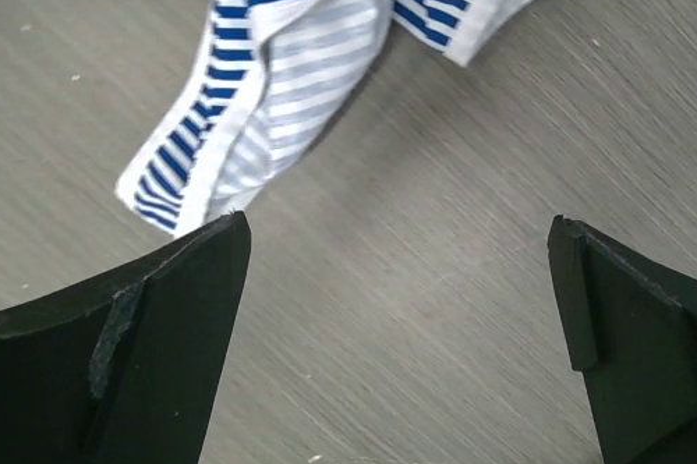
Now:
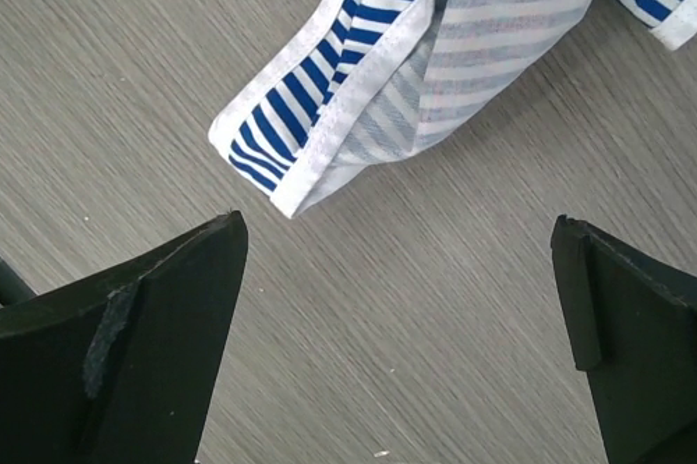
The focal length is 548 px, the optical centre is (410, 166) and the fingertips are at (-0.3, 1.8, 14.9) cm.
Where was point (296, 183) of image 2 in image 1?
[190, 218]
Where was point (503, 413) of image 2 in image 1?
[412, 399]
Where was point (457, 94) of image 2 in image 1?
[294, 123]
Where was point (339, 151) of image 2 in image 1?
[217, 185]
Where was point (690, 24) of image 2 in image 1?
[468, 45]
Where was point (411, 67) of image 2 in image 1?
[262, 110]
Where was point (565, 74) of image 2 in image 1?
[393, 99]
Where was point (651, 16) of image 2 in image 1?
[438, 43]
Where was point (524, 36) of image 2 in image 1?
[332, 72]
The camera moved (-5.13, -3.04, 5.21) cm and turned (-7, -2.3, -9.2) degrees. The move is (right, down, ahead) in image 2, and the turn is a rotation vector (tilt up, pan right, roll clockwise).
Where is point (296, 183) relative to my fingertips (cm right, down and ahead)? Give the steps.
In image 1: (190, 218)
Lens distortion: small
Without the rotation = (190, 218) rotated by (7, 2.3, 9.2) degrees = (215, 117)
Shift in x = 215 − 296 = -81 px
Pixels from centre = 215 − 410 = -195 px
Depth = (focal length × move right − pixels from centre × move ahead) / shift = (548 × (-5.13) − (-195) × 5.21) / (-81) = (-2811.24 − (-1015.95)) / (-81) = -1795.29 / (-81) = 22.2 cm
Right of the camera = (x − centre x) × depth / focal length = (296 − 410) × 22.2 / 548 = -4.6 cm
Down from the camera = (y − centre y) × depth / focal length = (183 − 166) × 22.2 / 548 = 0.7 cm
From the fingertips = (right, down, depth) − fingertips = (-4.6, 0.7, 22.2) − (-0.3, 1.8, 14.9) = (-4.3, -1.1, 7.3) cm
Between the fingers? no
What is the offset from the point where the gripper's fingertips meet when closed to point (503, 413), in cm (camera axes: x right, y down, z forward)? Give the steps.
In image 1: (412, 399)
Lens distortion: small
Without the rotation = (412, 399) rotated by (7, 2.3, 9.2) degrees = (403, 323)
Shift in x = 403 − 503 = -100 px
Pixels from centre = 403 − 410 = -7 px
Depth = (focal length × move right − pixels from centre × move ahead) / shift = (548 × (-5.13) − (-7) × 5.21) / (-100) = (-2811.24 − (-36.47)) / (-100) = -2774.77 / (-100) = 27.7 cm
Right of the camera ≈ 4.8 cm
Down from the camera ≈ 12.6 cm
From the fingertips = (right, down, depth) − fingertips = (4.8, 12.6, 27.7) − (-0.3, 1.8, 14.9) = (5.1, 10.8, 12.8) cm
Between the fingers? no
